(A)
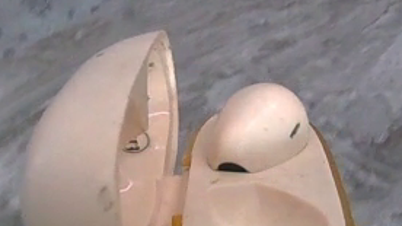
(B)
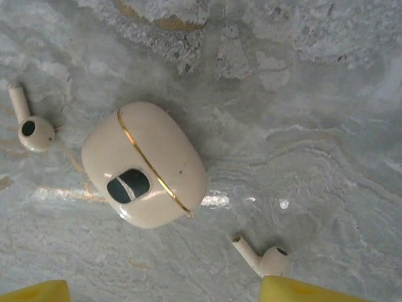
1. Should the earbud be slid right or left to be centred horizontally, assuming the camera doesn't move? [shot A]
left
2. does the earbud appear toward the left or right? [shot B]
right
